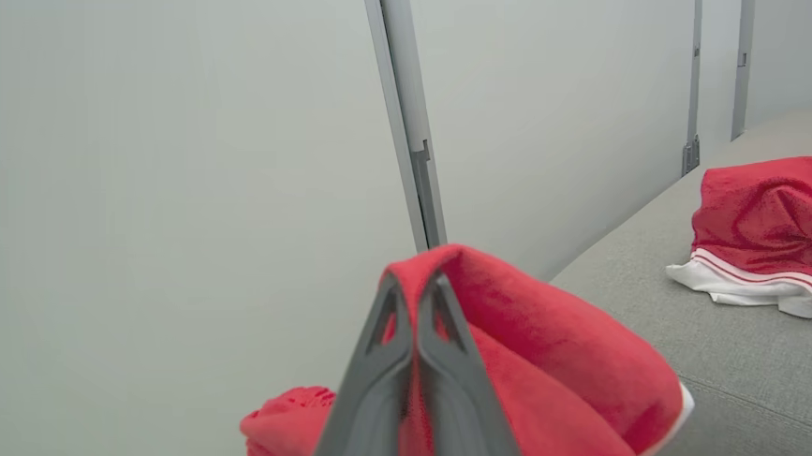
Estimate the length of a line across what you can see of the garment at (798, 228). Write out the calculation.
Actual span ≈ 15.3 cm
Opposite edges: (785, 312), (810, 157)
Span in the image = √((810 - 785)² + (312 - 157)²) = 157 px
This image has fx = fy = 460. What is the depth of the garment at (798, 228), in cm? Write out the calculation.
Depth = focal length · actual span / span in the image = 460 · 15.3 / 157 = 44.8 cm
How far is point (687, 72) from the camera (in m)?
1.358
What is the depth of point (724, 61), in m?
1.314
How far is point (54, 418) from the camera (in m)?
0.459
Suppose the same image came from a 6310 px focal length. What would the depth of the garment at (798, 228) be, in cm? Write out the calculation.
Depth = focal length · actual span / span in the image = 6310 · 15.3 / 157 = 614.9 cm
